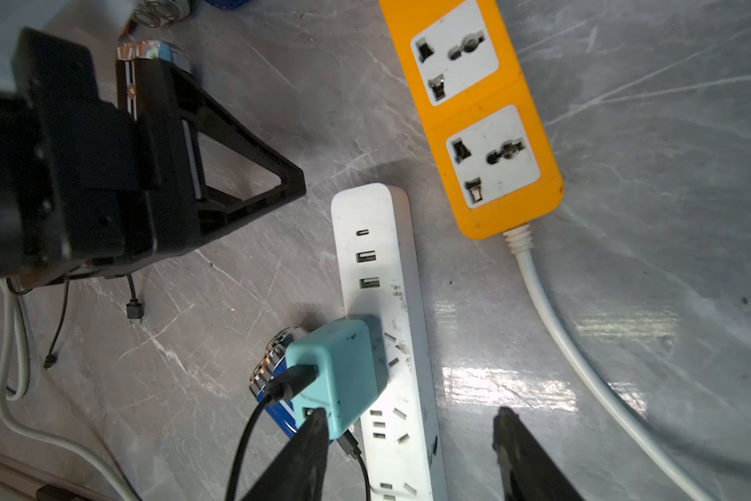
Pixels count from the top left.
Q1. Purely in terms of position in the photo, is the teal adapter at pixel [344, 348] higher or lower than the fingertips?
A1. higher

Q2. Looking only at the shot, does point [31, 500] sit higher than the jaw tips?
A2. no

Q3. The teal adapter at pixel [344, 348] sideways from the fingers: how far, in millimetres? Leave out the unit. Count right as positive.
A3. -33

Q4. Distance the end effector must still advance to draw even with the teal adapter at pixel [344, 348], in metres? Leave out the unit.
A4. 0.042

